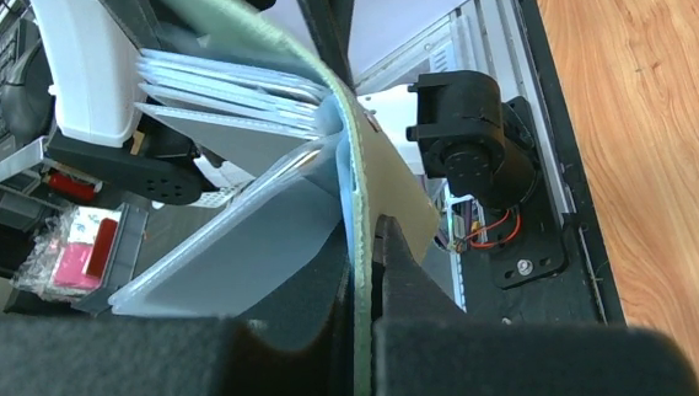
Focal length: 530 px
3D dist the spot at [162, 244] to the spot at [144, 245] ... 0.30 m
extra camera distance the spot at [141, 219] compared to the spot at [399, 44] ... 2.88 m
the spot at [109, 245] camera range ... 3.48 m
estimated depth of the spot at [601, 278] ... 0.41 m
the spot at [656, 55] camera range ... 0.45 m
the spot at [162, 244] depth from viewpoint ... 3.27 m
